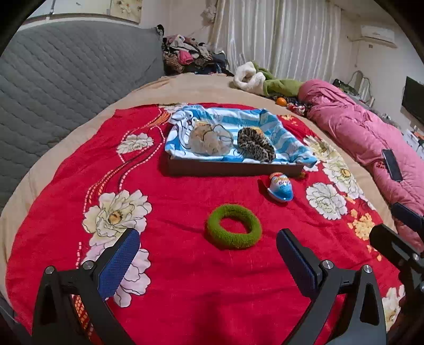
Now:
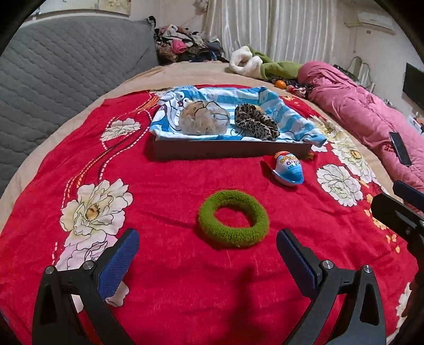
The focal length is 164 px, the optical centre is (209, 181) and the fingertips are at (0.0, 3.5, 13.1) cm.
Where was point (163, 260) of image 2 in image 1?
[179, 257]
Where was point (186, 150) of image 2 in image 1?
[196, 169]
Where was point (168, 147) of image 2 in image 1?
[180, 165]
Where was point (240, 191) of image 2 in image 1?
[240, 205]
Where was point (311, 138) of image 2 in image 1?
[303, 160]
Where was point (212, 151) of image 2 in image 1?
[218, 170]
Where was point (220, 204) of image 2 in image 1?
[224, 215]
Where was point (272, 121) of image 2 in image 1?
[269, 145]
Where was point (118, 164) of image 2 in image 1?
[136, 177]
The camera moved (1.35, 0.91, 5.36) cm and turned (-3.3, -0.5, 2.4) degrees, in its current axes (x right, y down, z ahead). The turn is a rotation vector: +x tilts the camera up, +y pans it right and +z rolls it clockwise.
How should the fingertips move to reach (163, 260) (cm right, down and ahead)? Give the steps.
Same point in image 1: (179, 257)
Lens distortion: too large to triangulate
Depth ≈ 14.9 cm
Right of the camera ≈ -4.7 cm
Down from the camera ≈ 8.0 cm
Offset = (right, down, depth) - fingertips = (-4.7, 8.0, 14.9) - (0.0, 3.5, 13.1) = (-4.7, 4.5, 1.8) cm
Between the fingers? no
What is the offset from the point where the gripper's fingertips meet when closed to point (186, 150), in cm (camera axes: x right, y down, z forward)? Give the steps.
Same point in image 1: (196, 169)
Lens distortion: small
Without the rotation = (196, 169) rotated by (3.3, 0.5, -2.4) degrees = (197, 160)
Disparity in x = 197 - 186 = 11 px
Pixels from centre = 197 - 209 = -12 px
Depth = (focal length * move right - pixels from centre * move ahead) / disparity = (164 * 1.35 - (-12) * 5.36) / 11 = (221.4 - (-64.32)) / 11 = 285.72 / 11 = 26.0 cm
Right of the camera = (x - centre x) * depth / focal length = (186 - 209) * 26.0 / 164 = -3.6 cm
Down from the camera = (y - centre y) * depth / focal length = (150 - 181) * 26.0 / 164 = -4.9 cm
Offset = (right, down, depth) - fingertips = (-3.6, -4.9, 26.0) - (0.0, 3.5, 13.1) = (-3.6, -8.4, 12.9) cm
Between the fingers? no
